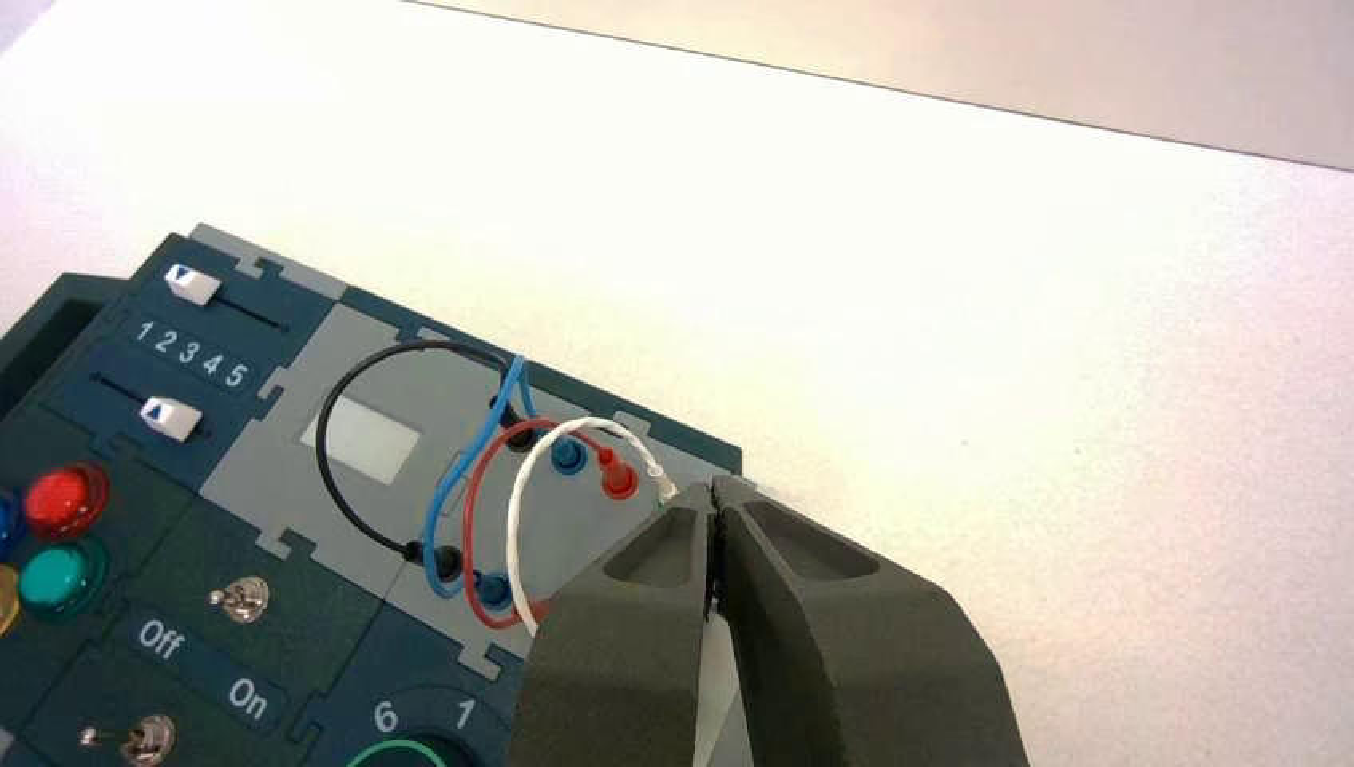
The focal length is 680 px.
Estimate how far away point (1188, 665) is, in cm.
29.4
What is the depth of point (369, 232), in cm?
43.7
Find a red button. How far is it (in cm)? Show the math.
Location: (67, 494)
Edges: (66, 467), (66, 539)
Span in pixels = 539 - 467 = 72 px
Real span ≈ 2.9 cm
Distance = focal length * real span / span in pixels = 680 * 2.9 / 72 = 27.4 cm
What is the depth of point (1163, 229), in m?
0.381
